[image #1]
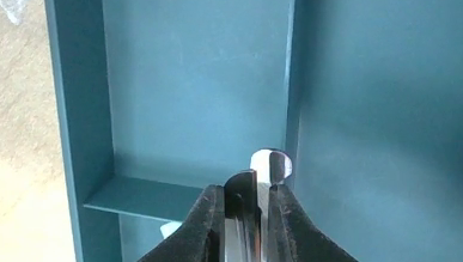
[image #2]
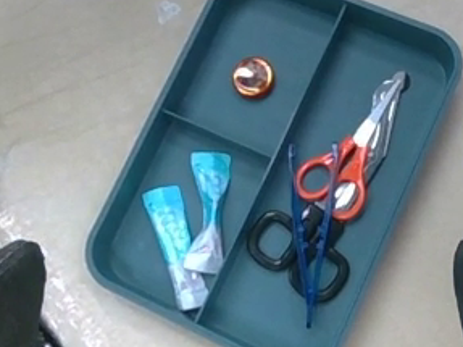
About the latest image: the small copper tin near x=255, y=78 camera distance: 0.43 meters
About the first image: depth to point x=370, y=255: 0.20 meters
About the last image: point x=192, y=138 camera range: 0.44 meters
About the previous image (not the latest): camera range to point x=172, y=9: 0.18 meters
